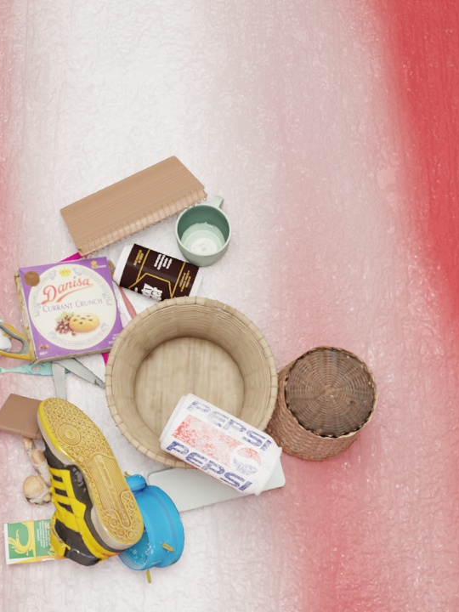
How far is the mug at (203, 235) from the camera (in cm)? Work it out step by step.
Edge pixels: (209, 196), (209, 265)
Physical size ≈ 10.7 cm
Apparent size = 265 − 196 = 69 px
Focal length ≈ 780 px
Depth = focal length × physical size / apparent size = 780 × 10.7 / 69 = 121.0 cm
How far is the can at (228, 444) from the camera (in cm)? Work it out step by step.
Edge pixels: (169, 418), (273, 473)
Physical size ≈ 14.5 cm
Apparent size = √((273 − 169)² + (473 − 418)²) = 118 px
Depth = focal length × physical size / apparent size = 780 × 14.5 / 118 = 95.8 cm
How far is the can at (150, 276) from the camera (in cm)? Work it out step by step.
Edge pixels: (116, 262), (195, 290)
Physical size ≈ 13.0 cm
Apparent size = √((195 − 116)² + (290 − 262)²) = 84 px
Depth = focal length × physical size / apparent size = 780 × 13.0 / 84 = 120.7 cm
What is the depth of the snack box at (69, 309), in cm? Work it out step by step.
Edge pixels: (22, 317), (117, 300)
Physical size ≈ 14.7 cm
Apparent size = √((117 − 22)² + (317 − 300)²) = 97 px
Depth = focal length × physical size / apparent size = 780 × 14.7 / 97 = 118.2 cm
